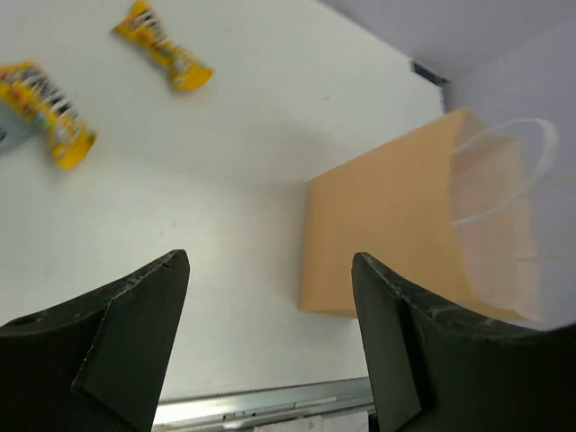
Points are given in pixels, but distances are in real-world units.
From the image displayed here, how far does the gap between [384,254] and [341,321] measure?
0.216 meters

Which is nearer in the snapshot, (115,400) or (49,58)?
(115,400)

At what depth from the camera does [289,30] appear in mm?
632

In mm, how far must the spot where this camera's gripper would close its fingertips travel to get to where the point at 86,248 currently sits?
314

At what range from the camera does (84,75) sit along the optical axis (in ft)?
1.380

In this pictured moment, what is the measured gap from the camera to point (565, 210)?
0.690 meters

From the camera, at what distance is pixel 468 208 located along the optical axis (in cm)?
44.8

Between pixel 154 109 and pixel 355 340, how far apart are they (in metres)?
0.454

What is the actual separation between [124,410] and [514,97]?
0.973 m

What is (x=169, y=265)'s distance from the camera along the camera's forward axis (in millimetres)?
127

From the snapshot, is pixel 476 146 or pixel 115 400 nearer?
pixel 115 400

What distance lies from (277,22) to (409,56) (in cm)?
38.9

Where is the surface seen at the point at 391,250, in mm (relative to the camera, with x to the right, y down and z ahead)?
(115, 33, 371)

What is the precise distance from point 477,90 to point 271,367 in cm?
83.3

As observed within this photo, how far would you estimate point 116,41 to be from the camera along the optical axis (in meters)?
0.451

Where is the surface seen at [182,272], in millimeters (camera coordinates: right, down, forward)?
(-40, 21, 143)

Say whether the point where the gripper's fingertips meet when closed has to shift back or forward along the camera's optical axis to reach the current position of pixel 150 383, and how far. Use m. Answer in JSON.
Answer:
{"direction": "back", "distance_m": 0.040}

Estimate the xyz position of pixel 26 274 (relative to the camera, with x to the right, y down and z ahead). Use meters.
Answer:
(-0.255, 0.056, 0.350)

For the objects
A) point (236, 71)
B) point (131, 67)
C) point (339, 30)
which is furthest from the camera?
point (339, 30)

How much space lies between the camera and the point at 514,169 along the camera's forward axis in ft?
1.363

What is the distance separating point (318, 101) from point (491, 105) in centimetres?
49.1

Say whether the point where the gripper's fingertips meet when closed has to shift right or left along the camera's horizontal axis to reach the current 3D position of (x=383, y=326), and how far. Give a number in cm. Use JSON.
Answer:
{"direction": "right", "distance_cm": 3.5}

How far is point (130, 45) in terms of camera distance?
1.510 feet

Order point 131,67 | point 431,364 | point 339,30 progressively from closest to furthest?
point 431,364 → point 131,67 → point 339,30

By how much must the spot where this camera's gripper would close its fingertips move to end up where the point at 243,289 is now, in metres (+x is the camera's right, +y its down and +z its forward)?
(-0.046, 0.078, 0.328)

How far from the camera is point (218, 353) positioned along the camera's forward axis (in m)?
0.440

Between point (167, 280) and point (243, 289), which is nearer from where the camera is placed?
point (167, 280)
